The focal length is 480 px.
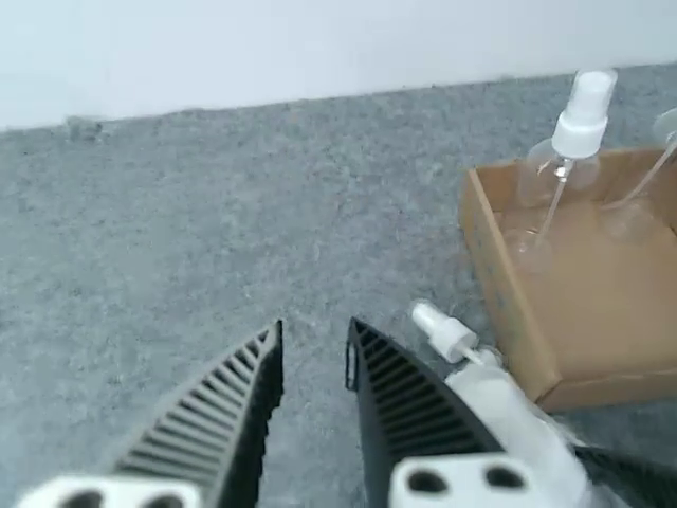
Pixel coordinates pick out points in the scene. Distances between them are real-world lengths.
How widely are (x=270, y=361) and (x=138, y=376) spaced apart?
0.22 metres

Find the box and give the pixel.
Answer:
(592, 291)

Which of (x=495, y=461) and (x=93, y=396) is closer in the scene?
(x=495, y=461)

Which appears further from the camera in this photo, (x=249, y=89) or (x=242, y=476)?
(x=249, y=89)

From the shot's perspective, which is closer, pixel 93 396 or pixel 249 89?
pixel 93 396

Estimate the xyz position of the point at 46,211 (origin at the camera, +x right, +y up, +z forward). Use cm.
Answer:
(-23.0, 3.7, 37.9)

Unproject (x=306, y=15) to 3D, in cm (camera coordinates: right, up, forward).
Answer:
(-2.6, 20.4, 40.4)

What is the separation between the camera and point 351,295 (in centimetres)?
31.4

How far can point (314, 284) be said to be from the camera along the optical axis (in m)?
0.32

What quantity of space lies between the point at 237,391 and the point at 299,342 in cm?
20.2

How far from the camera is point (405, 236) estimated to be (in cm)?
33.8

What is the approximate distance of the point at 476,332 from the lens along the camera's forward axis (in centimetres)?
29.5

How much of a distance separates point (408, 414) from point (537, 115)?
0.36 metres

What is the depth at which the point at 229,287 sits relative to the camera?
32.6 centimetres

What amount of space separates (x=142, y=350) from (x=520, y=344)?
0.23m

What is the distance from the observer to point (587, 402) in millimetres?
261

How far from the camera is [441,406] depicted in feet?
0.30

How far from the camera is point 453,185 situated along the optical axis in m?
0.36
